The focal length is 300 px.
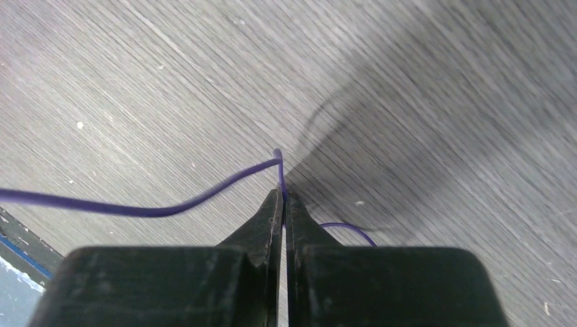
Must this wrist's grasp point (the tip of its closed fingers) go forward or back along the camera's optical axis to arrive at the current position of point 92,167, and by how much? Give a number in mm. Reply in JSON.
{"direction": "forward", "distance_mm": 50}

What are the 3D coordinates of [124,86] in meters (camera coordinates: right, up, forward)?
(-0.087, 0.041, 0.153)

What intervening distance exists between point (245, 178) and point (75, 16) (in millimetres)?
114

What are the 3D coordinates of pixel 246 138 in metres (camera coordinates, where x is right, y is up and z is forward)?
(-0.021, 0.013, 0.143)

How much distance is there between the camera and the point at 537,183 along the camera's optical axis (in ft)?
0.35

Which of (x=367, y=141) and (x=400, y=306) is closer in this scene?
(x=400, y=306)

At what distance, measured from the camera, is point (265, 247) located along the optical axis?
78mm

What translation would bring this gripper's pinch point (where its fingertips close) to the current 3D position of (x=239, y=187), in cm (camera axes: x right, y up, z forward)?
(-2.5, 0.4, 1.2)

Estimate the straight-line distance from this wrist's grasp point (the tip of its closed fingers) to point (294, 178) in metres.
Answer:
0.01

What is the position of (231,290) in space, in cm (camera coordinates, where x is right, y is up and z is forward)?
(-0.7, -1.4, 3.3)

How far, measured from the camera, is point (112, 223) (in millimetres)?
229

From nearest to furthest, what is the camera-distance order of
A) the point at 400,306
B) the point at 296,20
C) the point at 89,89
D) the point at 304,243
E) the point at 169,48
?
the point at 400,306 → the point at 304,243 → the point at 296,20 → the point at 169,48 → the point at 89,89

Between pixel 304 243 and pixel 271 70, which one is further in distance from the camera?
pixel 271 70

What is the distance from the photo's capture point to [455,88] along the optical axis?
0.10 meters

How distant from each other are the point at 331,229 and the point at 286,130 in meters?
0.06

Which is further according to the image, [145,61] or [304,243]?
[145,61]

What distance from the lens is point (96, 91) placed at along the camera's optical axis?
162mm

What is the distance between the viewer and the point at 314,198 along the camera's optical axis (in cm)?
14.8

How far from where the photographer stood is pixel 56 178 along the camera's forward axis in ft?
0.73

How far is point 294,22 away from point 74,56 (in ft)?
0.41

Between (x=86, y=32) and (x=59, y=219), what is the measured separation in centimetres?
18.9

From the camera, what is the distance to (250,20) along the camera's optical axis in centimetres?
11.4

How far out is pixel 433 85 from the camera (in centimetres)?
10.3

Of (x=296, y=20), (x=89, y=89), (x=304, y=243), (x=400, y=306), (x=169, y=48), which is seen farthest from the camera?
(x=89, y=89)

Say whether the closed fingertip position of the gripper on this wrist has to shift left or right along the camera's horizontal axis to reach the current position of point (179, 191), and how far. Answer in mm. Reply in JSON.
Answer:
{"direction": "left", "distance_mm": 65}

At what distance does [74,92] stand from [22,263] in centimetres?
28.9

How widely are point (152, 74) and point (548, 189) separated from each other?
175 millimetres
